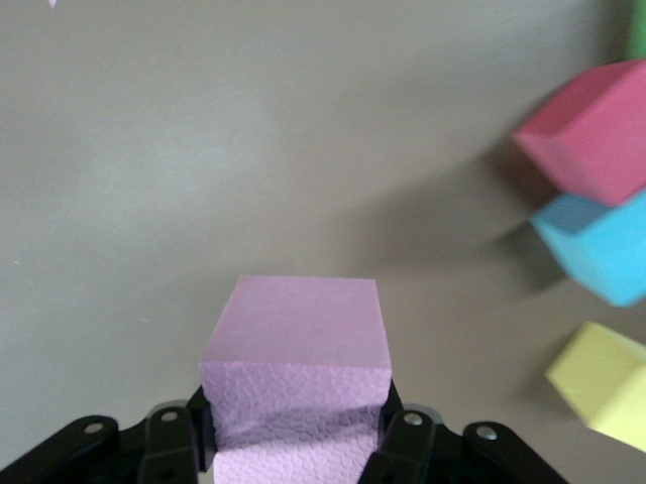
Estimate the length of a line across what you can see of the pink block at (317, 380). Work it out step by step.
Physical span: about 5.9 cm
Edges: (203, 380), (390, 380)
Span in pixels = 390 - 203 = 187 px
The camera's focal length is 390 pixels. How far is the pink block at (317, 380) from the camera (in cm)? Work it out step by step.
Depth = focal length * physical span / span in pixels = 390 * 5.9 / 187 = 12.3 cm
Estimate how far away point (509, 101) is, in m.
0.273
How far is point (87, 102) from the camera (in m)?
0.288
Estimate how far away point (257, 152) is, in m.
0.293
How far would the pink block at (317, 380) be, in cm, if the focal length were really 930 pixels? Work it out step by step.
Depth = focal length * physical span / span in pixels = 930 * 5.9 / 187 = 29.3 cm
